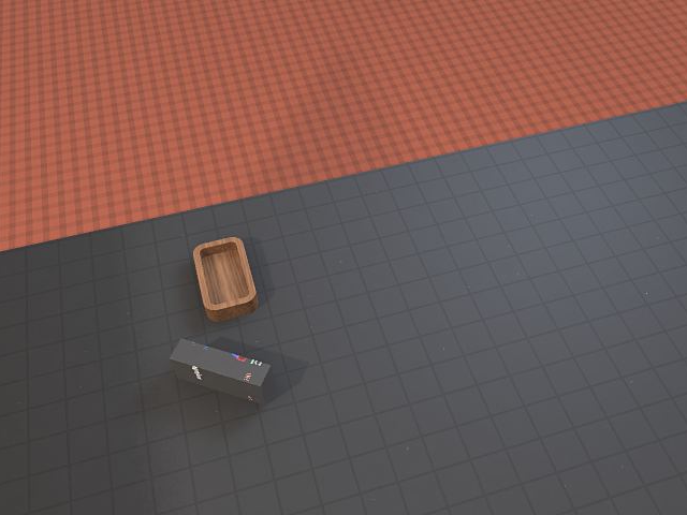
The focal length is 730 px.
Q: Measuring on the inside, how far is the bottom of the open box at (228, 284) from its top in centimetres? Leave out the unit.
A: 1.7
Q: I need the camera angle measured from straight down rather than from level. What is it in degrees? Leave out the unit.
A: 39
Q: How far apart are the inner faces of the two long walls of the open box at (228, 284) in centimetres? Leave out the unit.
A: 5.2
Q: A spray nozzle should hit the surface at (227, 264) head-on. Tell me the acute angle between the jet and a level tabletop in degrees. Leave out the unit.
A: 90
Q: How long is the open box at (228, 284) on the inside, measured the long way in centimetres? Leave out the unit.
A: 10.1
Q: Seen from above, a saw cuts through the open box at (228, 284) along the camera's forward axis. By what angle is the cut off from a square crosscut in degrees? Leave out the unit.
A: 74
